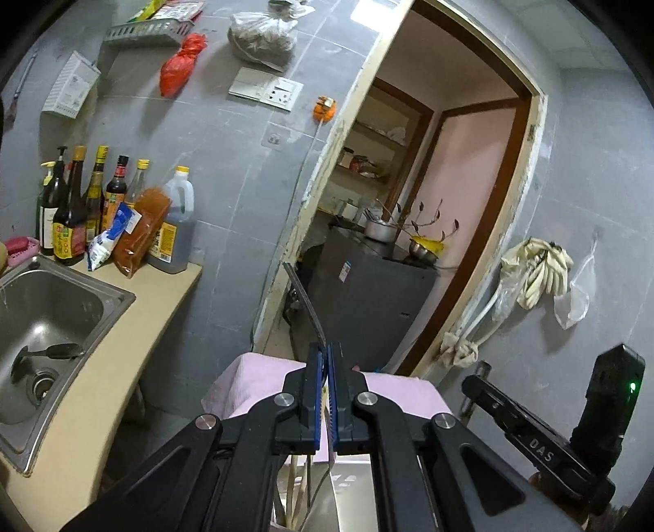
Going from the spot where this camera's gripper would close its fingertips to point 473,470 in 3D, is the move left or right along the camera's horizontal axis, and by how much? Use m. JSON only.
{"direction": "right", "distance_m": 0.044}

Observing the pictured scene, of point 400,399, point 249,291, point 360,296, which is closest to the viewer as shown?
point 400,399

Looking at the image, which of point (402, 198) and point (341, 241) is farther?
point (402, 198)

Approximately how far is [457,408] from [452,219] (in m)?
1.01

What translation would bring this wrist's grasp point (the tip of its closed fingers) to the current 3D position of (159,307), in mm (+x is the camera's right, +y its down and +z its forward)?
(-319, 9, 283)

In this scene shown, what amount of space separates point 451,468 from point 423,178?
196.2 centimetres

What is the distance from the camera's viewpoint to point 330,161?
1.970 feet

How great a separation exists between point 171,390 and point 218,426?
989 mm

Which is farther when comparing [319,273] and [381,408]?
[319,273]

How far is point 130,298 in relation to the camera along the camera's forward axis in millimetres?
386

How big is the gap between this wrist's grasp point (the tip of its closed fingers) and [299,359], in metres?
1.46

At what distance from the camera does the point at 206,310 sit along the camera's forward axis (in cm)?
69.5

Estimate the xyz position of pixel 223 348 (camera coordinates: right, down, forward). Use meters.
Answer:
(-0.328, 0.209, 0.765)

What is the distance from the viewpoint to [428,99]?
1529mm

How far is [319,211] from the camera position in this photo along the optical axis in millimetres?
1894

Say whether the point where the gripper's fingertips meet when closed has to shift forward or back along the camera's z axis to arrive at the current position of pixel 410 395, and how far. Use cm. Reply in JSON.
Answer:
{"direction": "forward", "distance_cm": 36.1}

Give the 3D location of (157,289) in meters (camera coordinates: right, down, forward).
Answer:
(-0.359, 0.009, 0.460)

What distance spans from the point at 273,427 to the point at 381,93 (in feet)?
7.24

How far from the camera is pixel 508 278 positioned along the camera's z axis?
734 millimetres

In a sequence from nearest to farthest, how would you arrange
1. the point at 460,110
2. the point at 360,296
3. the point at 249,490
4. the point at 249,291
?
the point at 249,490
the point at 249,291
the point at 360,296
the point at 460,110

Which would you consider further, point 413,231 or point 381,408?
point 413,231

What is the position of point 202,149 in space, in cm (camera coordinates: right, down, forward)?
(-30.1, -33.8, 51.0)

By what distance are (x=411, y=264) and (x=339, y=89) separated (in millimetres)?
920

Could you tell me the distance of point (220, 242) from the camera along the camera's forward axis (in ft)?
2.04

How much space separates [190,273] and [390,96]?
1.97 m

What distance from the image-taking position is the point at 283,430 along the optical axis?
0.229 ft

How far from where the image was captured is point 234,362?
42.2cm
